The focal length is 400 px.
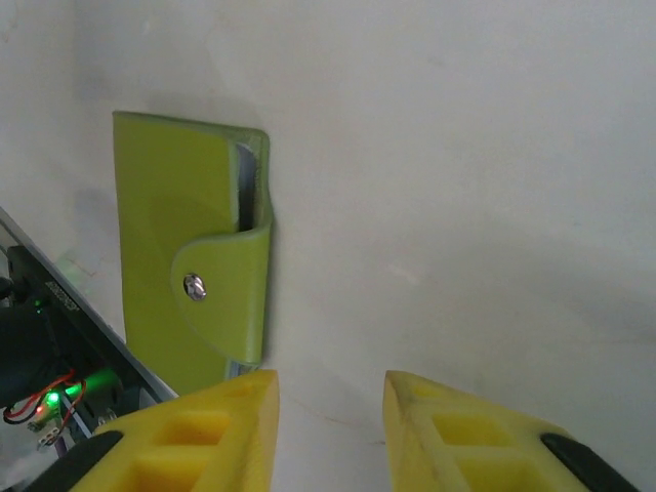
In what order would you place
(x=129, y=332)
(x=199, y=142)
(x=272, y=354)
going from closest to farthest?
(x=199, y=142), (x=272, y=354), (x=129, y=332)

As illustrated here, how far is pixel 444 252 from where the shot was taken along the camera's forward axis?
0.10 meters

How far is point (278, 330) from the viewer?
0.14 m

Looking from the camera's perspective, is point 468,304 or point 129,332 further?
point 129,332

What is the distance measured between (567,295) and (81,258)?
266 millimetres

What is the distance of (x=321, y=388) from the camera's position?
13.4 cm

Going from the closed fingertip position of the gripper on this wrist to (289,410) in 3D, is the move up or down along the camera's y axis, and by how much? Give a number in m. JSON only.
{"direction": "down", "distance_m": 0.027}

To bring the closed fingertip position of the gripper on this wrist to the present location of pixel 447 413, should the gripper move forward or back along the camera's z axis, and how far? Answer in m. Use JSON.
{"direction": "back", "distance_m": 0.022}

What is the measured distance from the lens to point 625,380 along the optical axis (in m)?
0.08

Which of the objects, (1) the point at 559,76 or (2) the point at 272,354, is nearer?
(1) the point at 559,76

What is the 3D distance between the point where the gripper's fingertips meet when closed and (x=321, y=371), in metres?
0.04

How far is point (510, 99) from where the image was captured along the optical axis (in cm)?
8.1

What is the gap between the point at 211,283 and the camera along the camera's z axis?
0.434 ft

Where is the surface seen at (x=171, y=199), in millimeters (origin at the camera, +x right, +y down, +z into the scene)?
(-55, -17, 142)

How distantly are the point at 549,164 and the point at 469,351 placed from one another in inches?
1.82

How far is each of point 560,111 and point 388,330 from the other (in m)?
0.07

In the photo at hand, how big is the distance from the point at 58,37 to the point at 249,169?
0.17 m

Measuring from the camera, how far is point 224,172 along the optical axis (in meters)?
0.12

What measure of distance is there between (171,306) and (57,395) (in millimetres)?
183

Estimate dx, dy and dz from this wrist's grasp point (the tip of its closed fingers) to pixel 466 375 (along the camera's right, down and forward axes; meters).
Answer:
(0.033, -0.002, 0.005)

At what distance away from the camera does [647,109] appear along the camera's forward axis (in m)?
0.07

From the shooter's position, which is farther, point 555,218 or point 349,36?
point 349,36

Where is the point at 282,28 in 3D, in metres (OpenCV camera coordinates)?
(-0.013, -0.063, 0.115)

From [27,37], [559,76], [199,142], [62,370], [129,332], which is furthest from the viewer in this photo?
[62,370]

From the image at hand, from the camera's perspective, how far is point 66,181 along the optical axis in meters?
0.25

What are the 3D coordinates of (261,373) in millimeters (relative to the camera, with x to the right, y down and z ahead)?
(-14, 28, 87)

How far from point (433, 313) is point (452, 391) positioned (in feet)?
0.08
